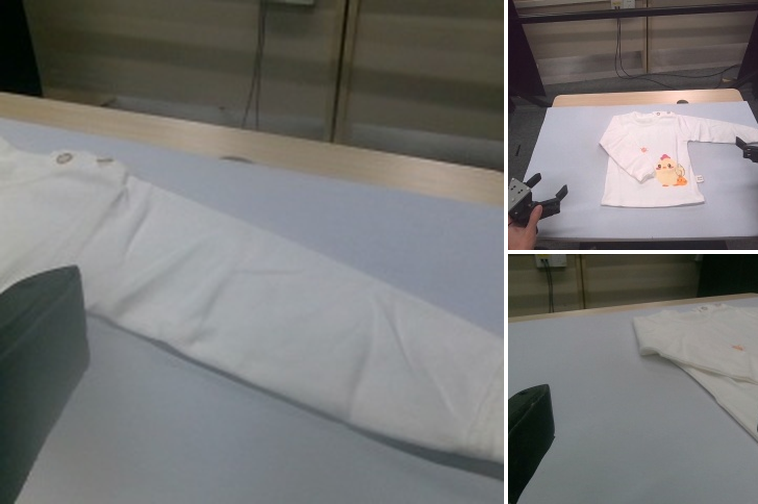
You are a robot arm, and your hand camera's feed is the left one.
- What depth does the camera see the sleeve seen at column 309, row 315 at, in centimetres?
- About 24.2 centimetres.
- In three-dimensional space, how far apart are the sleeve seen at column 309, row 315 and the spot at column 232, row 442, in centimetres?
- Looks like 7.9 centimetres.
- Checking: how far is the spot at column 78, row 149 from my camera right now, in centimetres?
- It's 39.4 centimetres away.
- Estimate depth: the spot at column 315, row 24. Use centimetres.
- Around 131.2 centimetres.
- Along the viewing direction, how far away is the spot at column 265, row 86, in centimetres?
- Approximately 145.7 centimetres.
